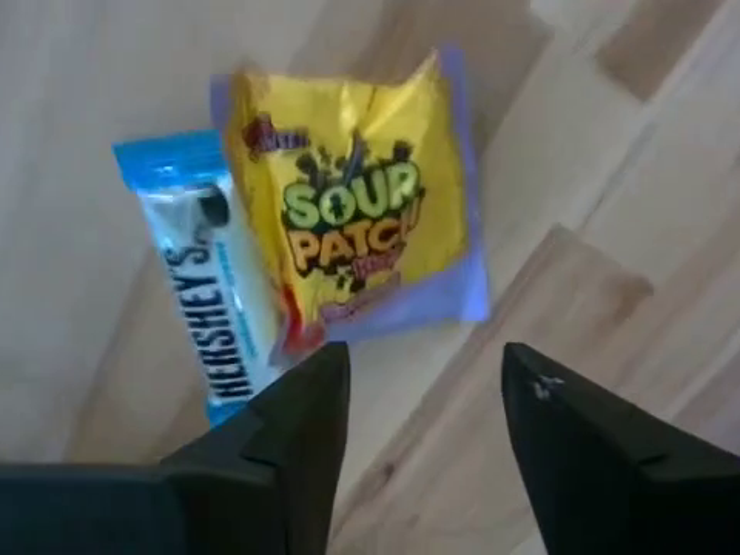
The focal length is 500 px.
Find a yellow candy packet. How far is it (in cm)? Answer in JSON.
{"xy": [343, 153], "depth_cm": 11.5}
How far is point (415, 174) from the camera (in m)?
0.12
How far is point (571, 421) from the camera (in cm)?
7.3
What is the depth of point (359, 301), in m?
0.14
